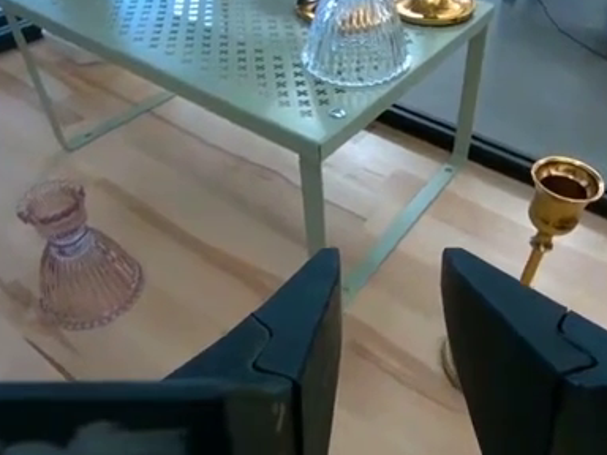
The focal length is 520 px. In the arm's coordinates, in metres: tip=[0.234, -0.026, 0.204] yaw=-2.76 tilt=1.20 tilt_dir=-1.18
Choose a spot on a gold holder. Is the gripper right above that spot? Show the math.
Gold holder: at (568, 180)
Going straight down, the gripper lands: below the picture
Error right in the picture ≈ 0.090 m
Error up in the picture ≈ 0.116 m
Picture right, in the arm's axes = (cos(yaw), sin(yaw)) = (cos(-2.76), sin(-2.76)) = (-0.928, -0.372)
Picture up, in the arm's axes = (-sin(yaw), cos(yaw)) = (0.372, -0.928)
Move = error right × picture right + error up × picture up = 0.090 × (-0.928, -0.372) + 0.116 × (0.372, -0.928) = (-0.040, -0.141) m
Goal = tip + move = (0.234, -0.026) + (-0.040, -0.141) = (0.194, -0.167) m
Distance to move = √((-0.040)² + (-0.141)²) = 0.147 m
Lined up (within 0.02 m)? 0.147 ≥ 0.02, so no
